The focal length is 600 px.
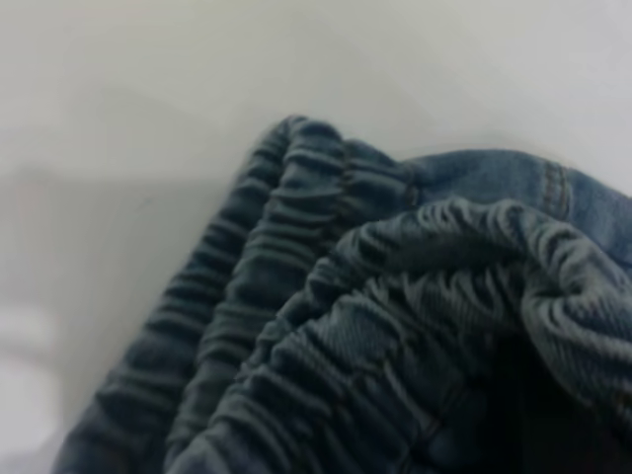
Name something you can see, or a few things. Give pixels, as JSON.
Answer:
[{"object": "waistband", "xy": [297, 257]}]

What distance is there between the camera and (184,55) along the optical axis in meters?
0.20

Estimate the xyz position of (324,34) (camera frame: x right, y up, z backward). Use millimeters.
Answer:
(1, 68, -198)

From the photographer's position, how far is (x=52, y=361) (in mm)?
182

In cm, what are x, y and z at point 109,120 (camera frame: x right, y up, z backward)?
(-6.8, 3.9, -19.3)

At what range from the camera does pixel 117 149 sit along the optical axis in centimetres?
19.2

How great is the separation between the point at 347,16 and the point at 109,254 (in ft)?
0.35

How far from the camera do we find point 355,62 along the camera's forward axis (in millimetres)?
197

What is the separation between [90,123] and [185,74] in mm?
34

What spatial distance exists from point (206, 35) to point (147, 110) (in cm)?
3.1

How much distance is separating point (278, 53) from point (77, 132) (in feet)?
0.23

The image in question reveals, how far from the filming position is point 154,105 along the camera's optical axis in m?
0.19

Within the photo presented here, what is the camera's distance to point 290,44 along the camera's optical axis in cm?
19.7

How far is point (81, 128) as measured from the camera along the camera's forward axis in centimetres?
19.2

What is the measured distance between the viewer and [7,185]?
7.42 inches
